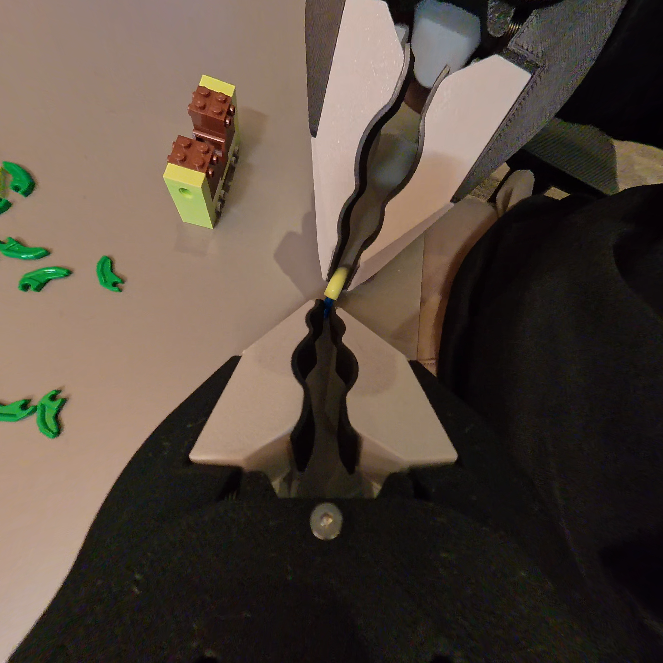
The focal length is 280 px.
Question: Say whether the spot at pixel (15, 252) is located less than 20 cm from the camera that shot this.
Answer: Yes.

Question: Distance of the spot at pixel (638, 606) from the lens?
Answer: 10.2 cm.

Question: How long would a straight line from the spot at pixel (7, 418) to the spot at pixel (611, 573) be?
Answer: 24.6 cm.

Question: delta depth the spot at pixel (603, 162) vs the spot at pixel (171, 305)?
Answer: 16.0 cm.

